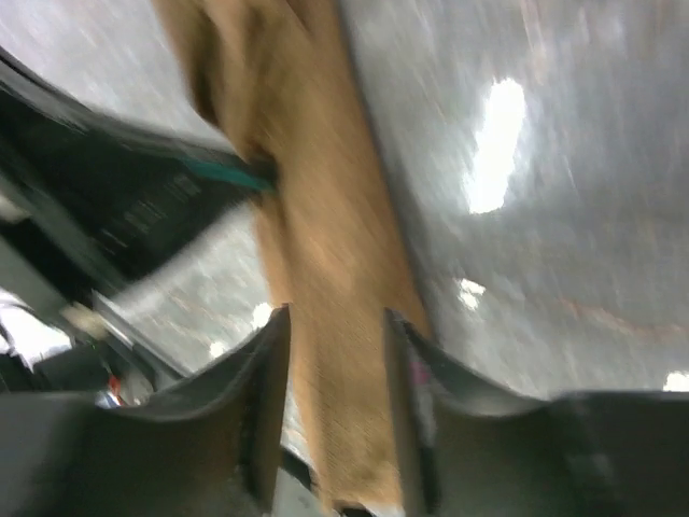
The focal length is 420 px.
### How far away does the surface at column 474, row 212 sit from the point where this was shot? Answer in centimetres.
Its depth is about 14.9 centimetres.

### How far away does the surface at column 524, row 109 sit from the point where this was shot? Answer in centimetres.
Its depth is about 12.9 centimetres.

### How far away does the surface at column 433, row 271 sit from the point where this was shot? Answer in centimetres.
Its depth is about 16.7 centimetres.

